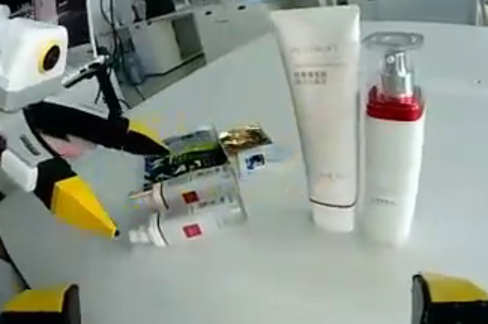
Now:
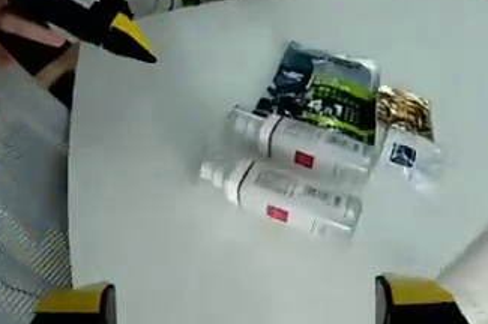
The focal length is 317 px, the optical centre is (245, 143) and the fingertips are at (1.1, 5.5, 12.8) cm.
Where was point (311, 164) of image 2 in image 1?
[196, 197]
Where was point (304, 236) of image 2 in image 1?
[217, 235]
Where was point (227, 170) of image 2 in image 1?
[145, 224]
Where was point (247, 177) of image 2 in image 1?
[160, 219]
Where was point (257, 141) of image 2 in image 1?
[154, 203]
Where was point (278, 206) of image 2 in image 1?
[189, 224]
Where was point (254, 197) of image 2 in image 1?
[171, 227]
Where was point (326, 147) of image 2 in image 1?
[199, 180]
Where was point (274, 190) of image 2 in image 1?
[181, 215]
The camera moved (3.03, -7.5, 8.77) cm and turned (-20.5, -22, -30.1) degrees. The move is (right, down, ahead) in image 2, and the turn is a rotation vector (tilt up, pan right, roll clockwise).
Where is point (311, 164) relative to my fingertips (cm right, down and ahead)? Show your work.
Same point in image 1: (196, 197)
Lens distortion: small
Without the rotation = (196, 197) rotated by (20.5, 22, 30.1) degrees = (324, 86)
Parallax in y = 86 - 164 = -78 px
Pixels from centre = 86 - 143 = -57 px
Depth = (focal length · move down - pixels from centre · move ahead) / parallax = (317 · (-7.5) - (-57) · 8.77) / (-78) = (-2377.5 - (-499.89)) / (-78) = -1877.61 / (-78) = 24.1 cm
Right of the camera = (x - centre x) · depth / focal length = (311 - 245) · 24.1 / 317 = 5.0 cm
Down from the camera = (y - centre y) · depth / focal length = (164 - 143) · 24.1 / 317 = 1.6 cm
Offset = (right, down, depth) - fingertips = (5.0, 1.6, 24.1) - (1.1, 5.5, 12.8) = (3.9, -3.9, 11.3) cm
Between the fingers? no
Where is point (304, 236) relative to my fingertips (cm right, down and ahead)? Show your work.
Same point in image 1: (217, 235)
Lens distortion: small
Without the rotation = (217, 235) rotated by (20.5, 22, 30.1) degrees = (323, 129)
Parallax in y = 129 - 236 = -107 px
Pixels from centre = 129 - 143 = -14 px
Depth = (focal length · move down - pixels from centre · move ahead) / parallax = (317 · (-7.5) - (-14) · 8.77) / (-107) = (-2377.5 - (-122.78)) / (-107) = -2254.72 / (-107) = 21.1 cm
Right of the camera ≈ 4.0 cm
Down from the camera ≈ 6.5 cm
Offset = (right, down, depth) - fingertips = (4.0, 6.5, 21.1) - (1.1, 5.5, 12.8) = (2.9, 1.0, 8.3) cm
Between the fingers? no
